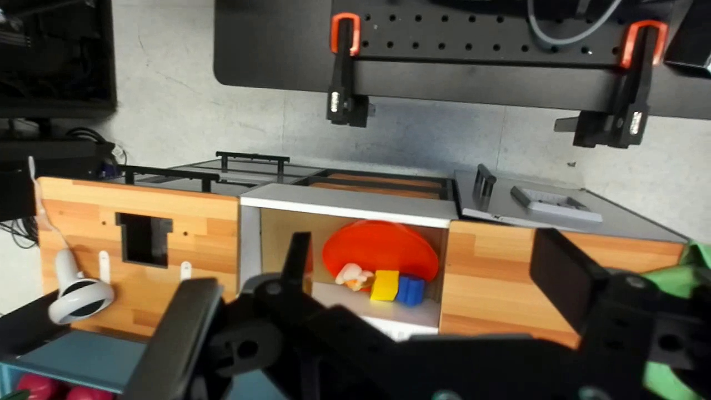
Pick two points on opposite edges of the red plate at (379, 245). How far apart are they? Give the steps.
Physical size ≈ 18.0 cm
Opposite edges: (323, 247), (435, 252)
Apparent size = sqrt((435 - 323)^2 + (252 - 247)^2) = 112 px
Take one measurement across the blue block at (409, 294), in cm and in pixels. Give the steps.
Physical size ≈ 4.8 cm
Opposite edges: (407, 305), (413, 277)
Apparent size = sqrt((413 - 407)^2 + (305 - 277)^2) = 29 px
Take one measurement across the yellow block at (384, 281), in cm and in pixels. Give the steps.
Physical size ≈ 4.9 cm
Opposite edges: (383, 300), (385, 270)
Apparent size = sqrt((385 - 383)^2 + (300 - 270)^2) = 30 px
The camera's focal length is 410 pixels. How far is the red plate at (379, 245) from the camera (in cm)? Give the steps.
Depth = focal length * physical size / apparent size = 410 * 18.0 / 112 = 65.9 cm
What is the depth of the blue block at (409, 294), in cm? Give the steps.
Depth = focal length * physical size / apparent size = 410 * 4.8 / 29 = 67.9 cm
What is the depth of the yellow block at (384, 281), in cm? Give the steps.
Depth = focal length * physical size / apparent size = 410 * 4.9 / 30 = 67.0 cm
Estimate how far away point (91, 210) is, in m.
0.735
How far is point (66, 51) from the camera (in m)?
1.244
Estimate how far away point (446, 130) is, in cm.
111.8
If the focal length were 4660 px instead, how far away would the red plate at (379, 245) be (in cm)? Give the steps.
Depth = focal length * physical size / apparent size = 4660 * 18.0 / 112 = 748.9 cm
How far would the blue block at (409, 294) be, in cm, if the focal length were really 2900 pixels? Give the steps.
Depth = focal length * physical size / apparent size = 2900 * 4.8 / 29 = 480.0 cm
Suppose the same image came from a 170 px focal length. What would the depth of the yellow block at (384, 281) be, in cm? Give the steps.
Depth = focal length * physical size / apparent size = 170 * 4.9 / 30 = 27.8 cm
